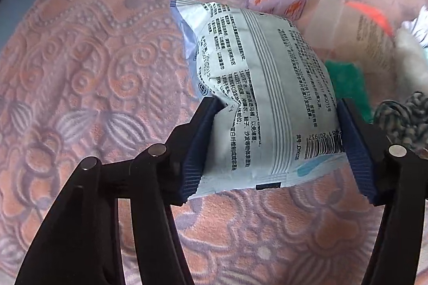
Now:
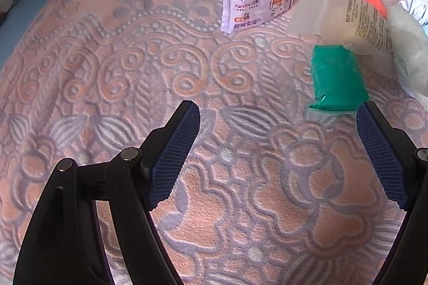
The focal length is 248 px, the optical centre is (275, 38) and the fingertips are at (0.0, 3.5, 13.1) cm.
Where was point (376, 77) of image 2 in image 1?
[379, 96]
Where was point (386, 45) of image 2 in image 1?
[390, 65]
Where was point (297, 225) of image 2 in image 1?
[302, 227]
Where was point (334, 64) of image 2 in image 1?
[344, 81]
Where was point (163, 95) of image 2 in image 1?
[177, 95]
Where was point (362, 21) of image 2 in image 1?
[371, 41]
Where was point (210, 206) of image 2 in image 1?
[223, 207]
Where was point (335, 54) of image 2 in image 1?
[345, 71]
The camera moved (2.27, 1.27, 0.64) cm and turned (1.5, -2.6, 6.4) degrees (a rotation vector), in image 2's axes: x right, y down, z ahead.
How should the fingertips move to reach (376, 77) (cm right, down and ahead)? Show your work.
In image 1: (379, 96)
Lens distortion: too large to triangulate
Depth by eye ≈ 21.1 cm
Right of the camera ≈ 9.2 cm
Down from the camera ≈ 3.6 cm
From the fingertips = (right, down, depth) - fingertips = (9.2, 3.6, 21.1) - (0.0, 3.5, 13.1) = (9.2, 0.1, 8.0) cm
Between the fingers? no
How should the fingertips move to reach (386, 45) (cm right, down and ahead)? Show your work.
In image 1: (390, 65)
Lens distortion: too large to triangulate
Depth by eye ≈ 20.7 cm
Right of the camera ≈ 9.9 cm
Down from the camera ≈ 0.6 cm
From the fingertips = (right, down, depth) - fingertips = (9.9, 0.6, 20.7) - (0.0, 3.5, 13.1) = (9.9, -2.9, 7.6) cm
Between the fingers? no
